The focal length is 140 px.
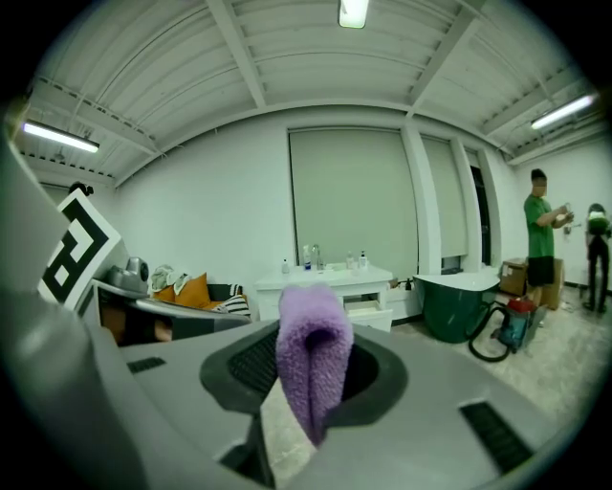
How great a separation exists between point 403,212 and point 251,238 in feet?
5.725

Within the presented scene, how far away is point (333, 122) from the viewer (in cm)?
141.2

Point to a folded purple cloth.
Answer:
(313, 359)

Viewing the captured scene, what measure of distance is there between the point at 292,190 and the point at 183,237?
1.484 m

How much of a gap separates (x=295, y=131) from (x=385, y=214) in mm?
1485

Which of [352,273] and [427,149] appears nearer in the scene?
[352,273]

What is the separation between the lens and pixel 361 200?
151.9 centimetres

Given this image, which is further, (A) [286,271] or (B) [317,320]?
(A) [286,271]

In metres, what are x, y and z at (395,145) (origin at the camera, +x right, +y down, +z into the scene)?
(1.126, -1.302, 1.460)

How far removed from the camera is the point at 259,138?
138.0 centimetres

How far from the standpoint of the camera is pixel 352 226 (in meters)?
1.540

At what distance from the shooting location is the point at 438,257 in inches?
53.09

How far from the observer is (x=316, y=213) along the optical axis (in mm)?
1544

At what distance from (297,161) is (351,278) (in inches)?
54.96

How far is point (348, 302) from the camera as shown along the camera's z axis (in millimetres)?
992

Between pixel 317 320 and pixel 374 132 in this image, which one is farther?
pixel 374 132

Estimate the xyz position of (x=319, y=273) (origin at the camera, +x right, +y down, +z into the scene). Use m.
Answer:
(0.105, 0.234, 1.258)

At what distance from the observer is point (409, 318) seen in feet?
4.493
